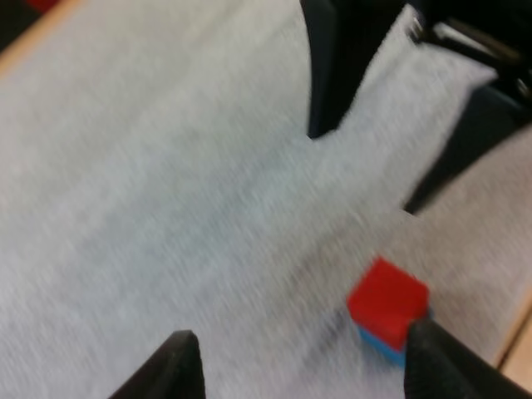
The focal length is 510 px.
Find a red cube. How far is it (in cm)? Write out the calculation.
Pixel: (388, 298)
Edge pixels: (368, 331), (409, 275)
Span in pixels = √((409 - 368)² + (331 - 275)²) = 69 px
True span ≈ 4.9 cm
Distance = focal length × true span / span in pixels = 510 × 4.9 / 69 = 36.2 cm
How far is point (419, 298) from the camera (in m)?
0.327
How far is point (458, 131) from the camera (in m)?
0.177
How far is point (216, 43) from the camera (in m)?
0.618
